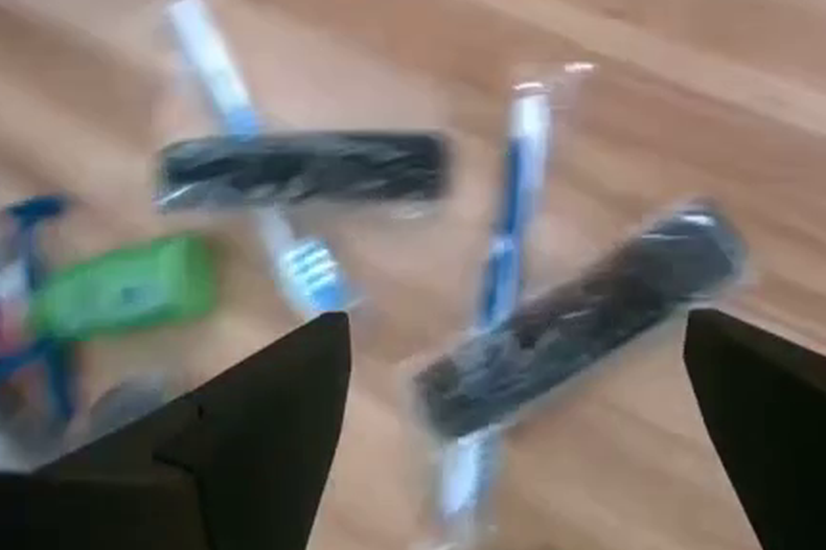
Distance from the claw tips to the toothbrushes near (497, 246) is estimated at 13.2 cm.
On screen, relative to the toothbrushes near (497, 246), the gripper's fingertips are lower.
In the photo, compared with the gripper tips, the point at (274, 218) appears higher.
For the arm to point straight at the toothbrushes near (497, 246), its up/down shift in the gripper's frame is 3.7 cm down.
